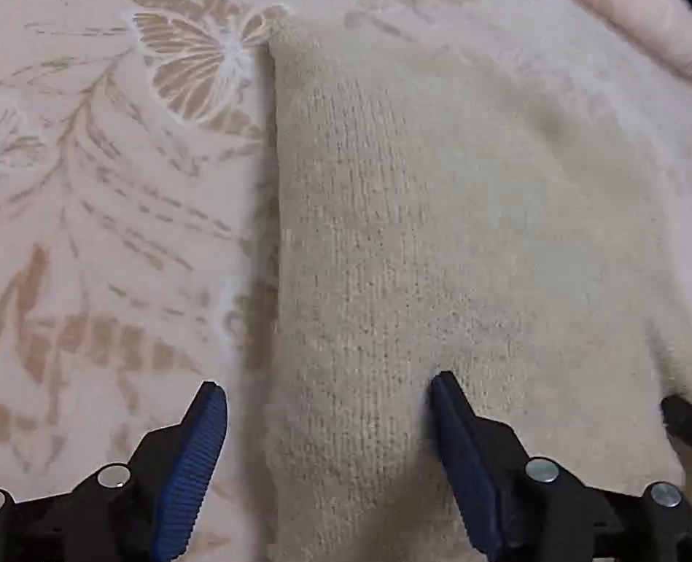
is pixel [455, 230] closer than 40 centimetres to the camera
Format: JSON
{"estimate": true}
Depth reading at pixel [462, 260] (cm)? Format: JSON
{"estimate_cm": 15.3}
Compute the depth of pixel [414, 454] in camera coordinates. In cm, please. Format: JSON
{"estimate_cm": 11.5}
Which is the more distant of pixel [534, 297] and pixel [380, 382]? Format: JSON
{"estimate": "pixel [534, 297]"}
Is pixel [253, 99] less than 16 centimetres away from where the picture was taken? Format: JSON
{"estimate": false}
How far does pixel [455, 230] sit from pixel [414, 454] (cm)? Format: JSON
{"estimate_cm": 8.1}
